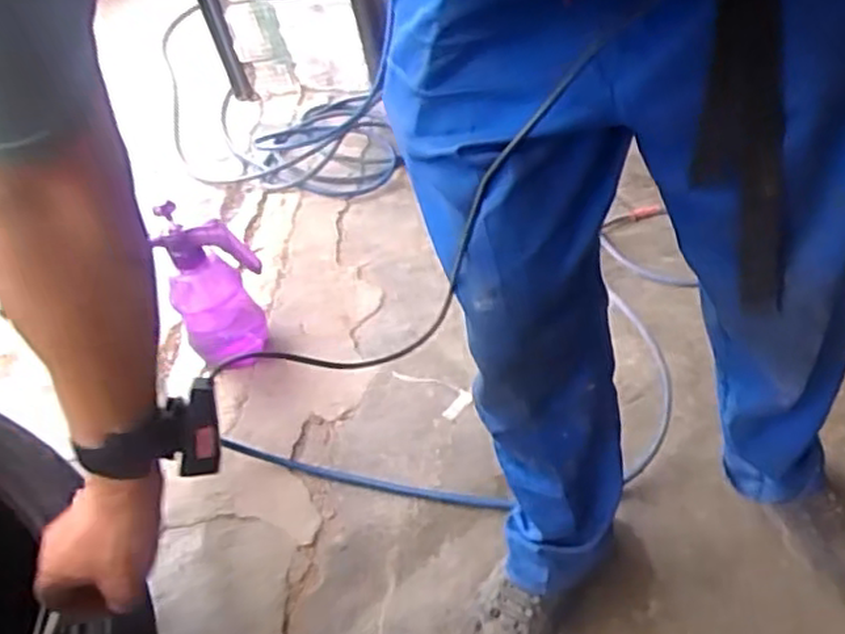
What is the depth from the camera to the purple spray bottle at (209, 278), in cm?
115.6
